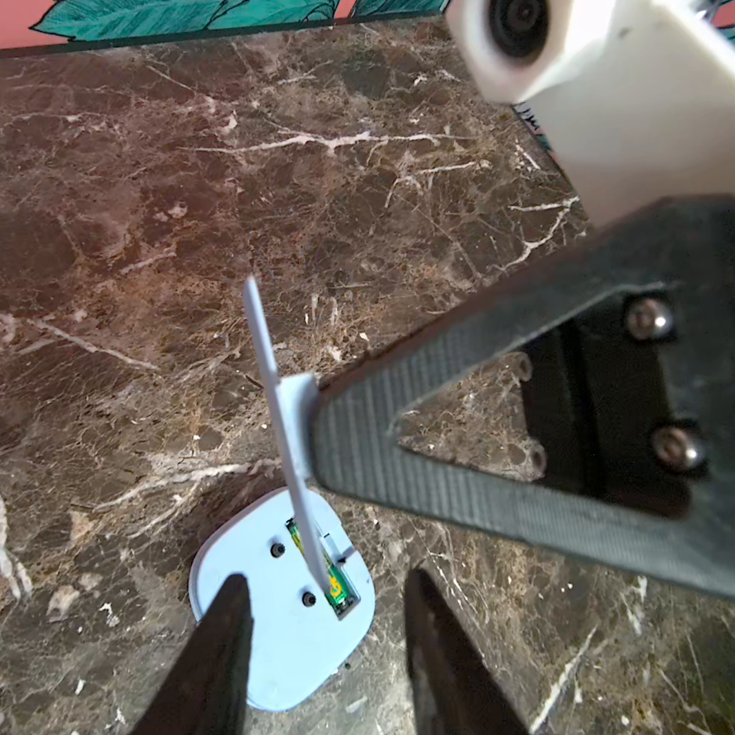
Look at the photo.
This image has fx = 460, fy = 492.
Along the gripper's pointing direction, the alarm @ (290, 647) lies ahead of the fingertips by 8.4 cm.
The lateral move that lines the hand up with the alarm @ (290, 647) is 1.8 cm left.
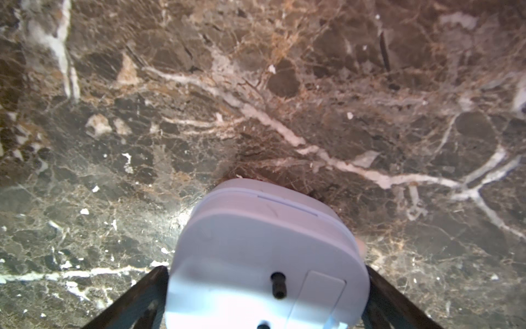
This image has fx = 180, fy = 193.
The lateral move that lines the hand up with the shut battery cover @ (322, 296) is 2.6 cm right.
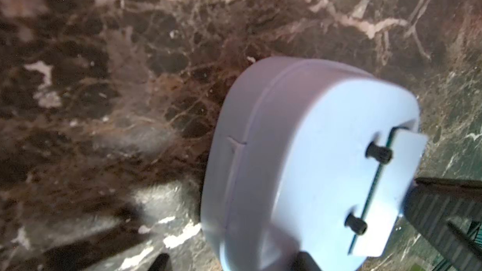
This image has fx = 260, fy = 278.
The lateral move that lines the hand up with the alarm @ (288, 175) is 1.7 cm right.
